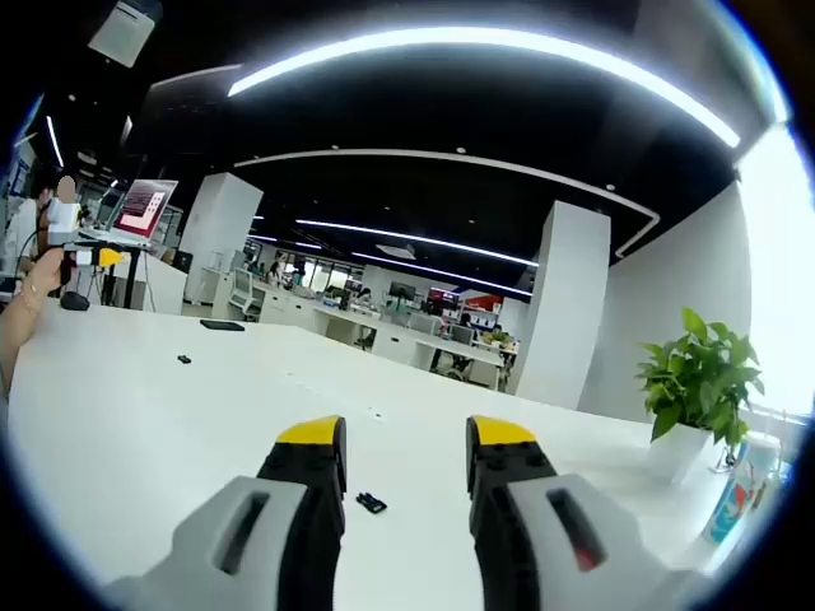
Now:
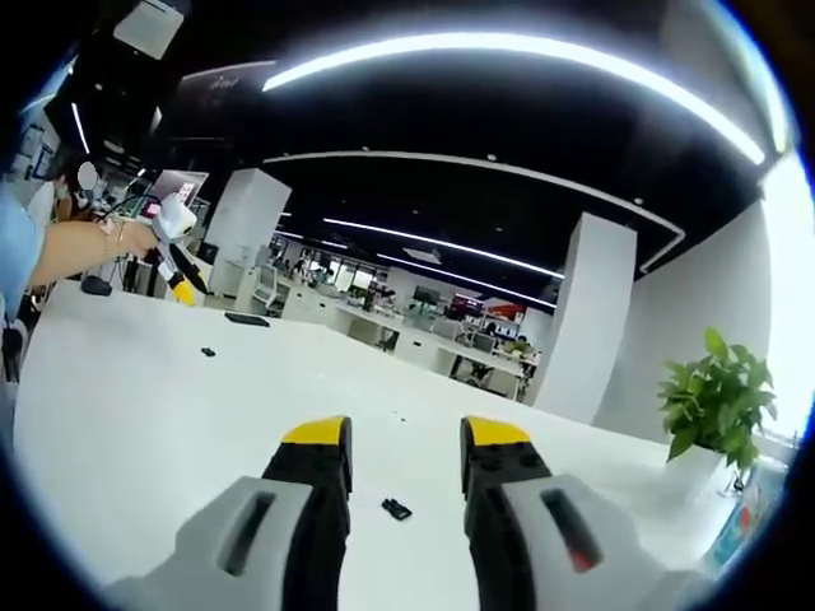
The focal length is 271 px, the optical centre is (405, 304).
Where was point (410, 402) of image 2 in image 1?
[390, 398]
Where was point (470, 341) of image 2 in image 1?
[449, 334]
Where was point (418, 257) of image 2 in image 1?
[392, 254]
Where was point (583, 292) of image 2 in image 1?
[559, 279]
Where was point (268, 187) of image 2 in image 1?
[239, 191]
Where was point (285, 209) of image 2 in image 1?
[258, 212]
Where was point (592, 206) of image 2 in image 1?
[564, 194]
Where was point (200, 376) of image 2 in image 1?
[180, 384]
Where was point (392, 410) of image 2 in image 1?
[368, 406]
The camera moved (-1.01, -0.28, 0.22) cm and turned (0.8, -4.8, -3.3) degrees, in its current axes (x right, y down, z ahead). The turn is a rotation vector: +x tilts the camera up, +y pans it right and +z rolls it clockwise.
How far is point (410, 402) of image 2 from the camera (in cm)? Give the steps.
Same point in image 1: (390, 398)
Lens distortion: small
With the camera's turn undone = (390, 398) rotated by (-0.8, 4.8, 3.3) degrees = (407, 402)
Parallax in x = 407 - 410 = -3 px, too small to triangulate
Estimated depth ≈ 61.7 cm
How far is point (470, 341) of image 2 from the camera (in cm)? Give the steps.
Same point in image 1: (449, 334)
Lens distortion: small
With the camera's turn undone = (449, 334) rotated by (-0.8, 4.8, 3.3) degrees = (471, 342)
Parallax in x = 471 - 470 = 1 px, too small to triangulate
Estimated depth ≈ 414.0 cm
